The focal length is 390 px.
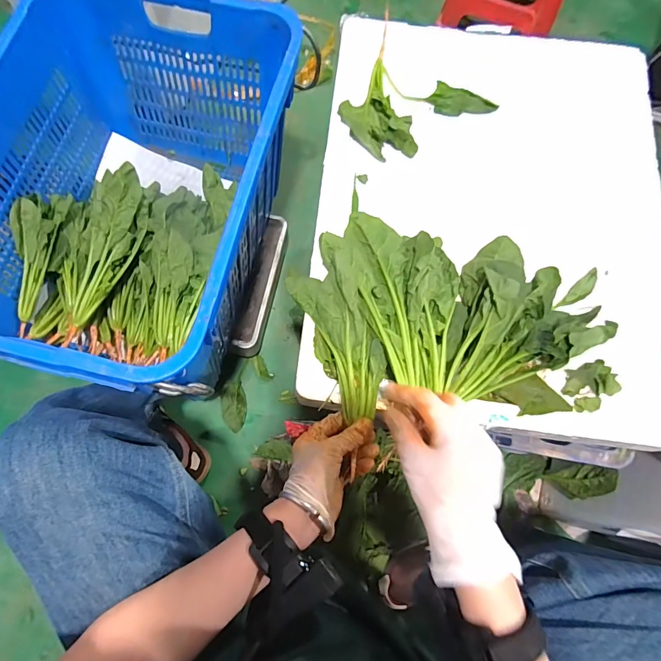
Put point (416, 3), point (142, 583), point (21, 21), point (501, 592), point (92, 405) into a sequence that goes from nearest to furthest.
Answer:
point (501, 592), point (142, 583), point (92, 405), point (21, 21), point (416, 3)

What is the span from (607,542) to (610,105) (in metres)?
0.742

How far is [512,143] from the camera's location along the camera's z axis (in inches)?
25.79

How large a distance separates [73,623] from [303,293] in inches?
15.42

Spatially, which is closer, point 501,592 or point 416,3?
point 501,592

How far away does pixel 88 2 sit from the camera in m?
0.640

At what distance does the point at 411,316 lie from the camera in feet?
1.551

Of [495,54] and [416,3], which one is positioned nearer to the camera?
[495,54]

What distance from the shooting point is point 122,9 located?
65.5 cm

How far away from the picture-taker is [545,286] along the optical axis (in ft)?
1.710

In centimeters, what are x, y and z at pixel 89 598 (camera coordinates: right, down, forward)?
(-19.8, 22.0, 27.6)

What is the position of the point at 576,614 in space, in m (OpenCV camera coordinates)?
(0.239, 0.284, 0.391)

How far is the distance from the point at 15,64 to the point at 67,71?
0.355ft

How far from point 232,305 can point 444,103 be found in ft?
1.468

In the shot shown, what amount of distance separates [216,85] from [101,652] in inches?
33.31

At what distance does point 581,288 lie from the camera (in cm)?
56.8

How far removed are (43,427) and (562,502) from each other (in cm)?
81.5

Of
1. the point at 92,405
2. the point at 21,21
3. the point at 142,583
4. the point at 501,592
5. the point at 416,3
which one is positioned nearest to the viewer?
the point at 501,592

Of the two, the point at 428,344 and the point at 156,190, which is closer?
the point at 428,344

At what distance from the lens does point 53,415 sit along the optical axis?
0.986 feet

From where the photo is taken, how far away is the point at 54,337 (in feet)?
2.169

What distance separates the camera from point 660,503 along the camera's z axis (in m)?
0.566

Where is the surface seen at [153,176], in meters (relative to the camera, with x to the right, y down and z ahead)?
(-0.374, -0.313, 0.818)
